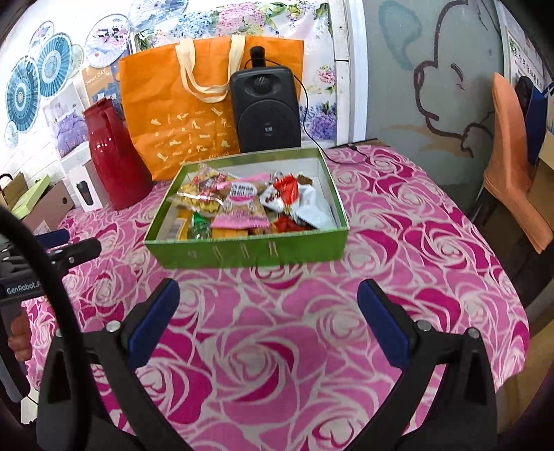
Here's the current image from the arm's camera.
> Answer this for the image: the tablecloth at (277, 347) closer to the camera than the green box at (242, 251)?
yes
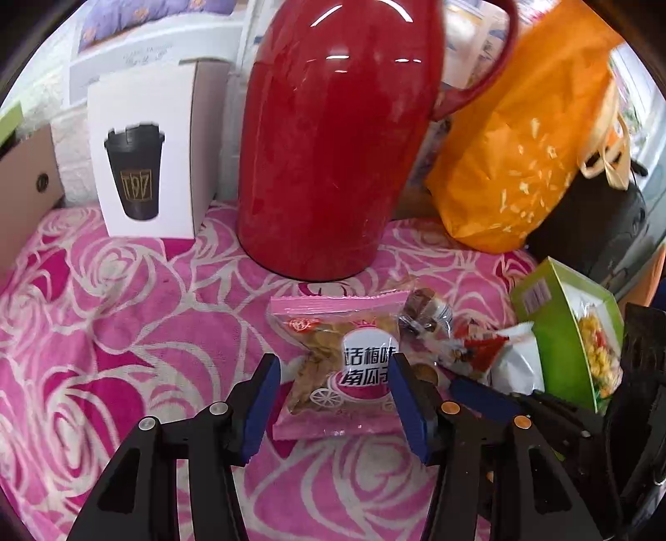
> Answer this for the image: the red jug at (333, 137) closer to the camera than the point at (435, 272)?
yes
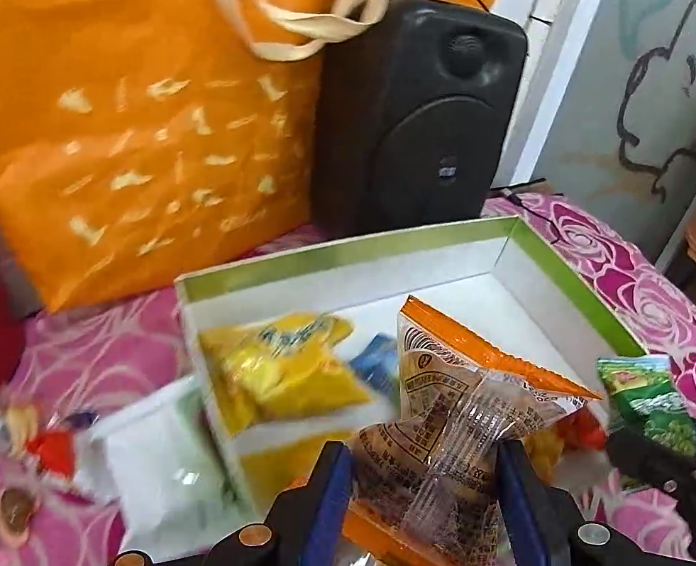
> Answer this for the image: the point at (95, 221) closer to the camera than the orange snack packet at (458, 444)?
no
